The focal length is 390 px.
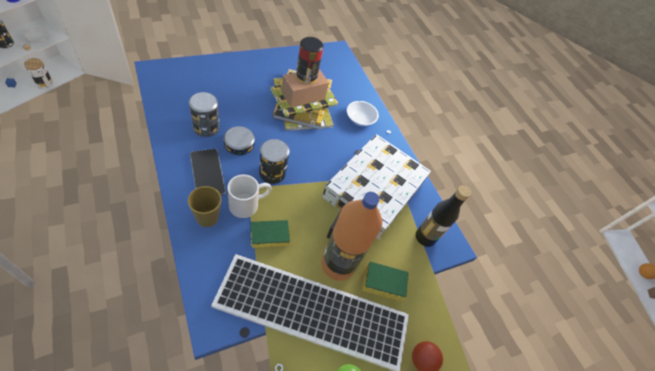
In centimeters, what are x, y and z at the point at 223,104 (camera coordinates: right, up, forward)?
(-32.0, 24.8, 120.9)

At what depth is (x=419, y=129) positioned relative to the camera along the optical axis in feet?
7.514

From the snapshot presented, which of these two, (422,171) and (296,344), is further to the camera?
(422,171)

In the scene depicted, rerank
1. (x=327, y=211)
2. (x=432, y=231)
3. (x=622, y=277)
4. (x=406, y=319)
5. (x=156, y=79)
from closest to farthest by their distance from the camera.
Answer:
(x=406, y=319)
(x=432, y=231)
(x=327, y=211)
(x=156, y=79)
(x=622, y=277)

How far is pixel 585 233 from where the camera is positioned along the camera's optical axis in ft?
6.808

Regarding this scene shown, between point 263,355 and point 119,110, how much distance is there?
139.8 centimetres

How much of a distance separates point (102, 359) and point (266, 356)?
56.9 centimetres

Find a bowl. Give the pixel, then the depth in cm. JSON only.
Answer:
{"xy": [362, 114], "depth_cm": 128.8}

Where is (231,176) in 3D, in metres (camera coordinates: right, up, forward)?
(-0.262, 0.024, 1.070)

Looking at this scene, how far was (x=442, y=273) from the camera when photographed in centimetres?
179.3

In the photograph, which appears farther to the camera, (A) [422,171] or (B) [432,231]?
(A) [422,171]

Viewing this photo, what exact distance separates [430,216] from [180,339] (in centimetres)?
105.2

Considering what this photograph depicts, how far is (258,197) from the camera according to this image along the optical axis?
1016mm

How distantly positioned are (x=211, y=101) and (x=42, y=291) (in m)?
1.048

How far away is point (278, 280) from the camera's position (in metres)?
0.916

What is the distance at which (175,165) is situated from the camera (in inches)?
41.65

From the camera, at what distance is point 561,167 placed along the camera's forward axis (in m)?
2.323

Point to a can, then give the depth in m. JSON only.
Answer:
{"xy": [239, 141], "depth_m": 1.098}

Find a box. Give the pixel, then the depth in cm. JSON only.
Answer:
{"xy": [302, 90], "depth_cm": 116.4}

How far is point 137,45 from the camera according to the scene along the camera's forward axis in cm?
226.4

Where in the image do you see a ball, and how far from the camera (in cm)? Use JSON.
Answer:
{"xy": [427, 356], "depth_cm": 82.9}
